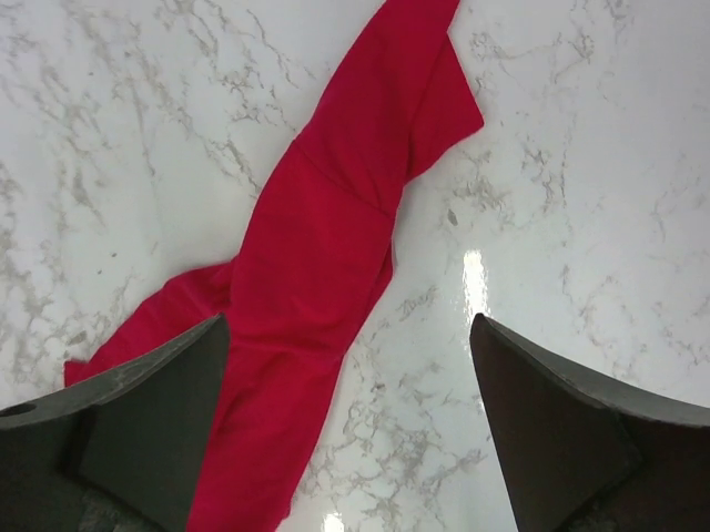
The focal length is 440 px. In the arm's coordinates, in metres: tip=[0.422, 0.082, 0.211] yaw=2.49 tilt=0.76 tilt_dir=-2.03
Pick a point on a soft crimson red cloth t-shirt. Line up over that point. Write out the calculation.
Soft crimson red cloth t-shirt: pixel (296, 294)
Going straight down, the gripper lands at: (392, 263)
Gap right in the picture ~ -0.069 m
Gap up in the picture ~ -0.021 m
Picture right, in the arm's axes = (cos(yaw), sin(yaw)) = (cos(2.49), sin(2.49)) = (-0.795, 0.606)
Picture up, in the arm's axes = (-sin(yaw), cos(yaw)) = (-0.606, -0.795)
Move = gap right * picture right + gap up * picture up = -0.069 * (-0.795, 0.606) + (-0.021) * (-0.606, -0.795) = (0.068, -0.025) m
Target = tip + move = (0.422, 0.082) + (0.068, -0.025) = (0.490, 0.057) m
Distance to move = sqrt(0.068**2 + (-0.025)**2) = 0.072 m
Already lined up (within 0.02 m)? 0.072 >= 0.02, so no
